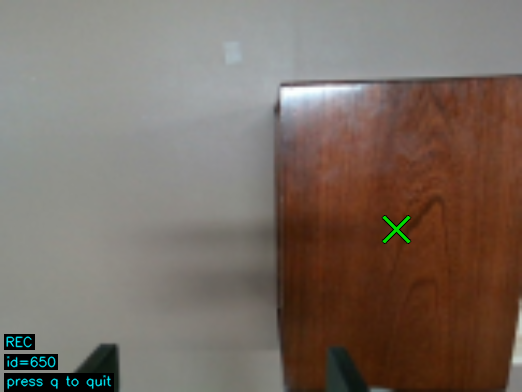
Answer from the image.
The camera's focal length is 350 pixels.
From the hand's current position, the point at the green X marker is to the right.
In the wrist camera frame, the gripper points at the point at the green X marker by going up.
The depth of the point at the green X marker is 36.4cm.
